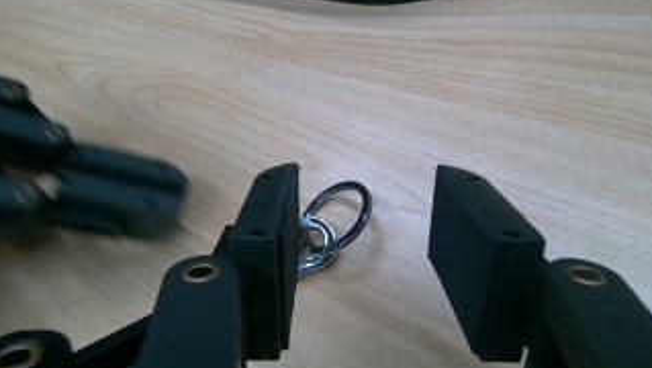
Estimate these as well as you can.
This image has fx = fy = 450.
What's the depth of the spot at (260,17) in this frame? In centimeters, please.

The camera is 24.3 cm from the spot at (260,17).

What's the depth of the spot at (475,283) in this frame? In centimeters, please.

The camera is 7.9 cm from the spot at (475,283).

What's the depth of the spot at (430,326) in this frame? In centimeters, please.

The camera is 13.2 cm from the spot at (430,326).

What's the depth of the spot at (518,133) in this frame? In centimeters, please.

The camera is 16.0 cm from the spot at (518,133).

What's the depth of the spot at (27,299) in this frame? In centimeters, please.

The camera is 17.7 cm from the spot at (27,299).

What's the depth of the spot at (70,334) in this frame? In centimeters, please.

The camera is 16.2 cm from the spot at (70,334).

